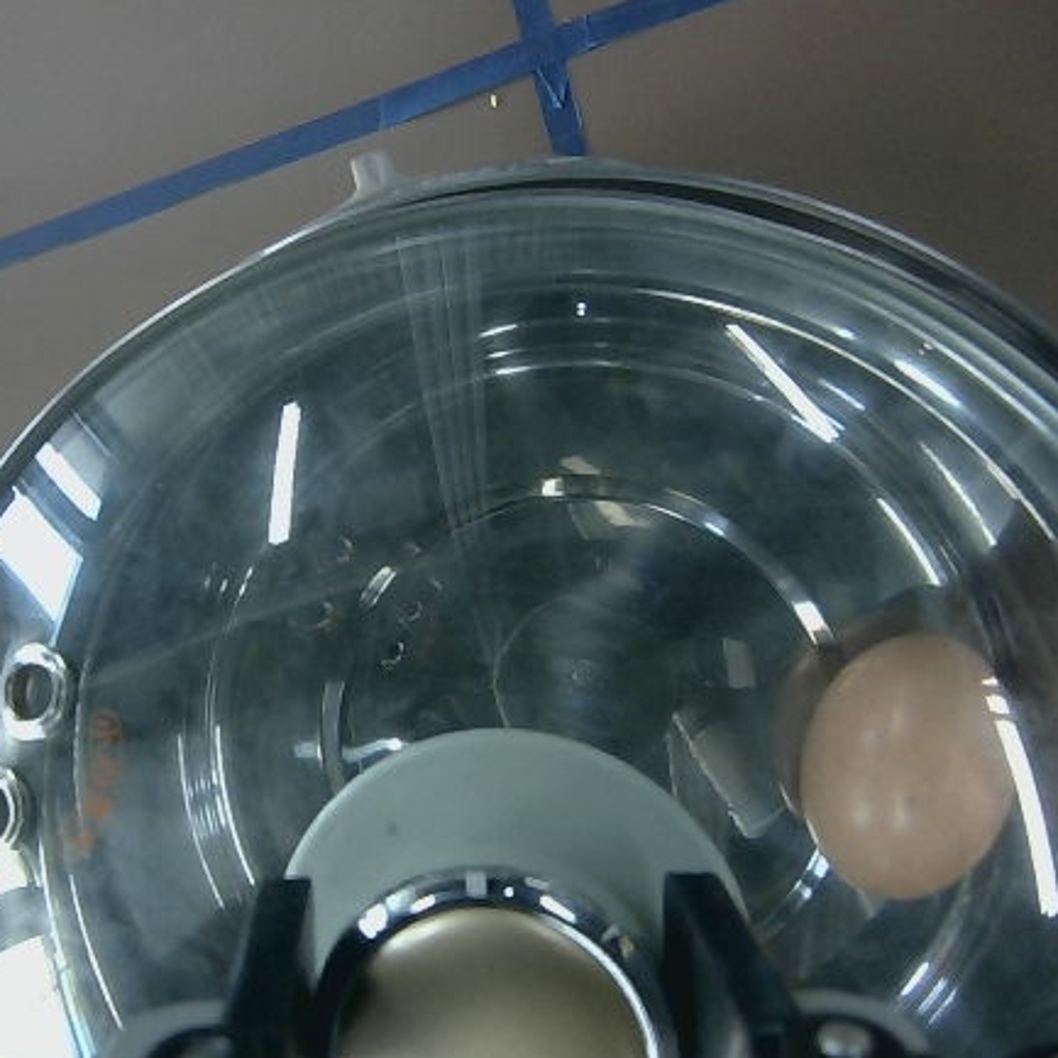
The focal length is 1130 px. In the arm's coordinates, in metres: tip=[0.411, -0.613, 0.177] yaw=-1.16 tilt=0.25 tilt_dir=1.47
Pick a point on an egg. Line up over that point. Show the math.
Egg: at (902, 768)
Spot straight below the gripper: (487, 939)
Error right in the picture ~ 0.073 m
Error up in the picture ~ 0.007 m
Picture right, in the arm's axes = (cos(yaw), sin(yaw)) = (cos(-1.16), sin(-1.16)) = (0.399, -0.917)
Picture up, in the arm's axes = (-sin(yaw), cos(yaw)) = (0.917, 0.399)
Move = error right * picture right + error up * picture up = 0.073 * (0.399, -0.917) + 0.007 * (0.917, 0.399) = (0.036, -0.064) m
New position = tip + move = (0.411, -0.613) + (0.036, -0.064) = (0.447, -0.677) m
Length of the move = sqrt(0.036**2 + (-0.064)**2) = 0.073 m
Lined up before moving (within 0.02 m)? 0.073 >= 0.02, so no
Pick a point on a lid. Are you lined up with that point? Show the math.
Lid: at (599, 492)
Spot straight below the gripper: (487, 939)
Error right in the picture ~ 0.011 m
Error up in the picture ~ 0.068 m
Picture right, in the arm's axes = (cos(yaw), sin(yaw)) = (cos(-1.16), sin(-1.16)) = (0.399, -0.917)
Picture up, in the arm's axes = (-sin(yaw), cos(yaw)) = (0.917, 0.399)
Move = error right * picture right + error up * picture up = 0.011 * (0.399, -0.917) + 0.068 * (0.917, 0.399) = (0.067, 0.017) m
New position = tip + move = (0.411, -0.613) + (0.067, 0.017) = (0.478, -0.596) m
Length of the move = sqrt(0.067**2 + 0.017**2) = 0.069 m
Lined up (within 0.02 m)? 0.069 >= 0.02, so no
